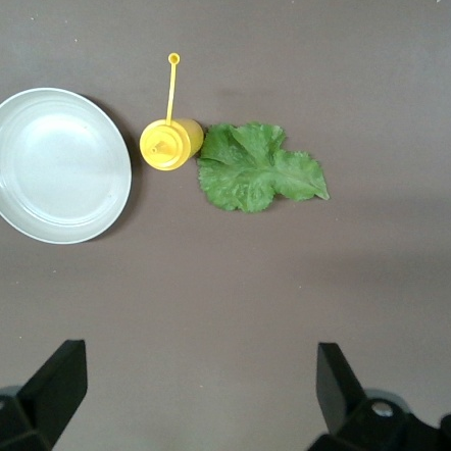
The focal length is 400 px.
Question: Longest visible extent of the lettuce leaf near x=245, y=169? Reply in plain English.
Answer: It's about 150mm long.

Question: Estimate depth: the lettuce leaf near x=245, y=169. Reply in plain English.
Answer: That's 497mm.

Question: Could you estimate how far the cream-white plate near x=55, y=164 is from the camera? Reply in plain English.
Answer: It's about 514mm away.

